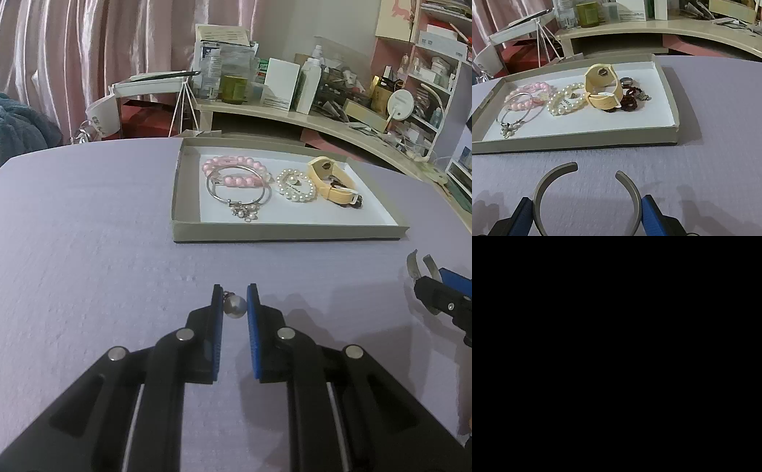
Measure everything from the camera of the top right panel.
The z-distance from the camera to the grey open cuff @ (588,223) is 6.0 inches.
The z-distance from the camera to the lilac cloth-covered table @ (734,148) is 7.8 inches.
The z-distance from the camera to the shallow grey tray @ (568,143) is 8.2 inches.
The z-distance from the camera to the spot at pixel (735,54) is 22.1 inches.
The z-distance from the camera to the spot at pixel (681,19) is 28.5 inches.
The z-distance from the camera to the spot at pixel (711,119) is 9.3 inches.
